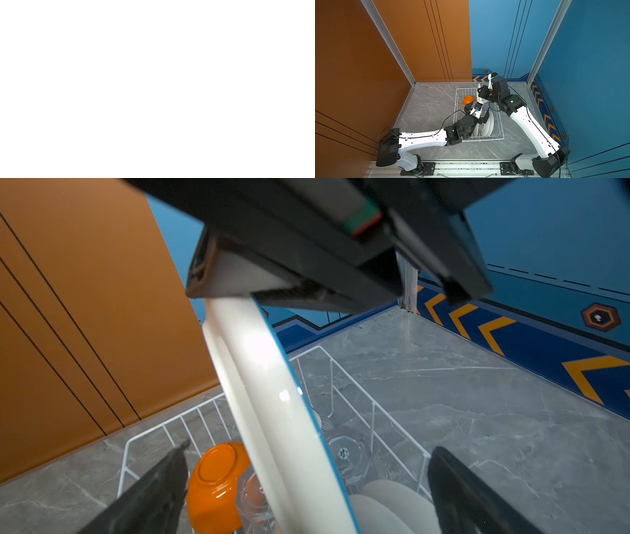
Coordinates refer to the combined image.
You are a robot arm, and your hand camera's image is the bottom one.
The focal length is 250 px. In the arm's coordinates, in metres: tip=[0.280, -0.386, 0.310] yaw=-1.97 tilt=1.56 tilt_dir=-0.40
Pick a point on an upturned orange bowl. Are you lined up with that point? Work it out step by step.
Upturned orange bowl: at (214, 487)
Spot straight below the gripper: (306, 464)
Offset right in the picture ≈ -0.151 m
Offset up in the picture ≈ 0.137 m, after correcting for the viewing angle (in raw pixels, the point is below the landing spot)
Picture right, in the arm's axes = (cos(yaw), sin(yaw)) = (cos(-1.97), sin(-1.97)) = (-0.389, -0.921)
Picture up, in the arm's axes = (-sin(yaw), cos(yaw)) = (0.921, -0.389)
Move = offset right · picture right + offset up · picture up = -0.151 · (-0.389, -0.921) + 0.137 · (0.921, -0.389) = (0.185, 0.086) m
New position = tip + move = (0.280, -0.386) + (0.185, 0.086) = (0.465, -0.300) m
Length of the move = √(0.185² + 0.086²) = 0.204 m
Lined up (within 0.02 m)? 0.204 ≥ 0.02, so no
